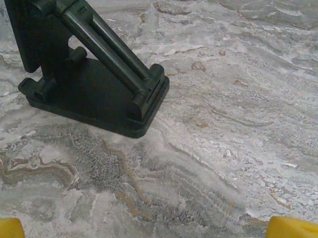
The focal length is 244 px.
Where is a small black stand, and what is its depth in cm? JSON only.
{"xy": [88, 73], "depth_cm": 22.3}
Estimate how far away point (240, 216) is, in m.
0.148
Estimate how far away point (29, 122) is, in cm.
20.7
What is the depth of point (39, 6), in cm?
14.5
